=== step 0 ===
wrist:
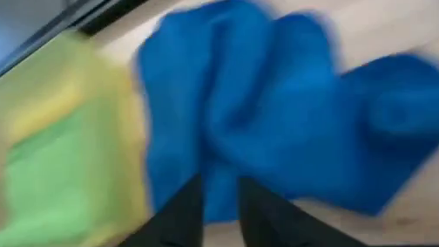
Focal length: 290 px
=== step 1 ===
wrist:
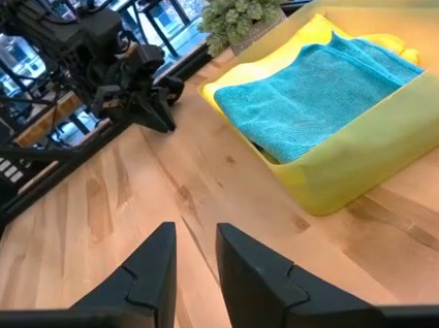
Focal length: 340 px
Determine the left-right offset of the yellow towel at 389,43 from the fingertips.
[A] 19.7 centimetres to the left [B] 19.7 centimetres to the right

[B]

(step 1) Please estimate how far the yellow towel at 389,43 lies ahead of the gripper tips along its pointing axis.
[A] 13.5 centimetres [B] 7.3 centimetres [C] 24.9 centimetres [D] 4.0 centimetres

[C]

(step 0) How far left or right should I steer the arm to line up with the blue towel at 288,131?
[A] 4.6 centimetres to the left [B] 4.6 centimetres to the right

[B]

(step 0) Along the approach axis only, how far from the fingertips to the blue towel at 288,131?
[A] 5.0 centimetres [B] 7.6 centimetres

[B]

